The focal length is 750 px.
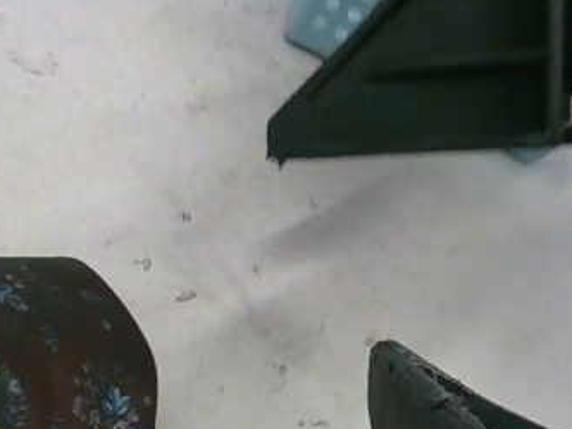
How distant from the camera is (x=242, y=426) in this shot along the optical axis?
1.018 ft

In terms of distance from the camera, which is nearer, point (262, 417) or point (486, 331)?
point (262, 417)

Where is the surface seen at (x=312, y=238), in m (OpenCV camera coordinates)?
(0.013, 0.013, 0.394)

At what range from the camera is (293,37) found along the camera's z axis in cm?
47.6

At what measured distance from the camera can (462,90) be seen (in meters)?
0.213

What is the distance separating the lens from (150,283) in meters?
0.331

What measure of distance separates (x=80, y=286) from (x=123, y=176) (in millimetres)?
142

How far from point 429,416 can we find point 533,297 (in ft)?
1.189

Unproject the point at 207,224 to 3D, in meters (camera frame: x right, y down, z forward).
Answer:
(-0.039, 0.006, 0.367)

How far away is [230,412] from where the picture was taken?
0.312 meters

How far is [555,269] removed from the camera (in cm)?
47.5

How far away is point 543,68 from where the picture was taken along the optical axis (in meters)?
0.208

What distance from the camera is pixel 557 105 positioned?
204 mm

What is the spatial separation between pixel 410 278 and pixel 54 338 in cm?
25.1

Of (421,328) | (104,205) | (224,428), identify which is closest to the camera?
(224,428)

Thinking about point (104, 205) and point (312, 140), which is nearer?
point (312, 140)

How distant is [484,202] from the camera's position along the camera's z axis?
0.482 metres

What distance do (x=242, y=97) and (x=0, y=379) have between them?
12.23 inches

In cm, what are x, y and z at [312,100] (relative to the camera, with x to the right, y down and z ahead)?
(0.7, -3.2, 22.0)

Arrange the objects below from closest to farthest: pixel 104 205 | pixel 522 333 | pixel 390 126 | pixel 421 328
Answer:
1. pixel 390 126
2. pixel 104 205
3. pixel 421 328
4. pixel 522 333

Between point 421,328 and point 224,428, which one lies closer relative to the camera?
point 224,428

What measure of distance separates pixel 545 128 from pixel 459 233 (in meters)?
0.246

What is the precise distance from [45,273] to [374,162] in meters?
0.269
